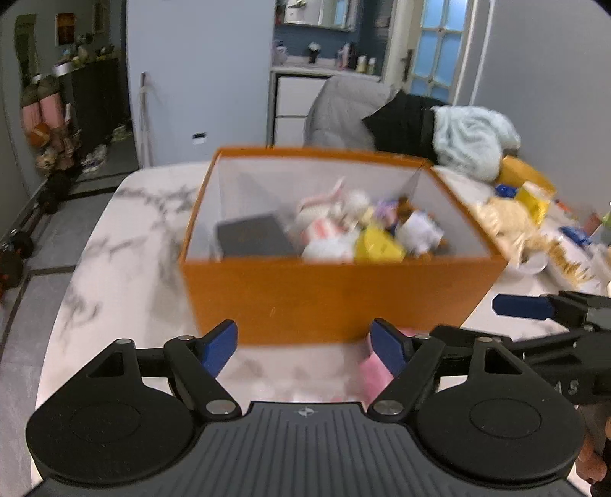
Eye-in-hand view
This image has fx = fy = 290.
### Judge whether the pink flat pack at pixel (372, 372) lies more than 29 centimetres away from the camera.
No

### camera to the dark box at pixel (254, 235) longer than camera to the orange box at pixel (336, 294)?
Yes

